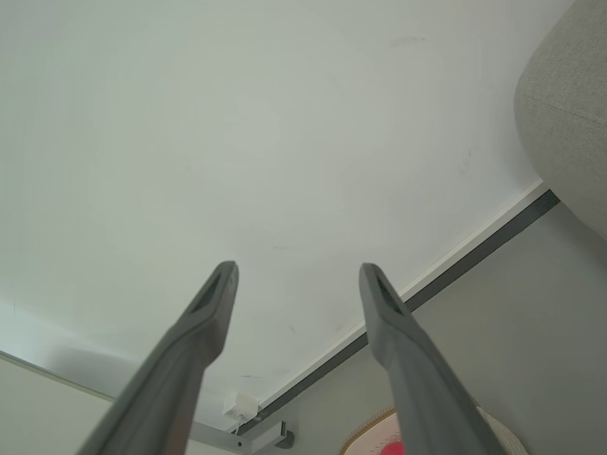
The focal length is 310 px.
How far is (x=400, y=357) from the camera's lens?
74 mm

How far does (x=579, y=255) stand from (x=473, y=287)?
0.197 metres

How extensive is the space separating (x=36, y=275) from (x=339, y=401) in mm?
843

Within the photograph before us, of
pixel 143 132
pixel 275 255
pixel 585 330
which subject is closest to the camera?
pixel 585 330

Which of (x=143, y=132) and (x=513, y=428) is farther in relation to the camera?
(x=143, y=132)

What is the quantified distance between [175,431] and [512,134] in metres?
0.646

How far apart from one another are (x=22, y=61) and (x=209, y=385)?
925 millimetres

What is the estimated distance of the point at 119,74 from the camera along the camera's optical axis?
510 millimetres

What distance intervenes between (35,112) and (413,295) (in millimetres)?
836

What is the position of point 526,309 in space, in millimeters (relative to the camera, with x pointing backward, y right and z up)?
(-538, 401, -147)

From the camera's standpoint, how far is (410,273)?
70.4 centimetres

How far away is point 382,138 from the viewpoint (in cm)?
54.8

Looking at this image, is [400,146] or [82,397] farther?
[82,397]

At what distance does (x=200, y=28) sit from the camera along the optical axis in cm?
47.5

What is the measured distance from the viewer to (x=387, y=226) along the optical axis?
640 mm

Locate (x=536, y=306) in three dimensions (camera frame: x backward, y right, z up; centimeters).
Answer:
(-52.5, 41.0, -13.9)

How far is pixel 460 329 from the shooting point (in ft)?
2.048

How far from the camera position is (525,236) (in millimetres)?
621

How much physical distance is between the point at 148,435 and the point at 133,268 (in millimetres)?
766

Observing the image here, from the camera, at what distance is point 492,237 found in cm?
64.0

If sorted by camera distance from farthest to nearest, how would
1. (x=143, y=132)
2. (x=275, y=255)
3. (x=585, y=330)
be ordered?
(x=275, y=255) → (x=143, y=132) → (x=585, y=330)

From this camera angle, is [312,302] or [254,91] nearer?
[254,91]

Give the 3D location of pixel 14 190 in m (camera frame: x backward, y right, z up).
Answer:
(-0.626, -0.597, 0.077)
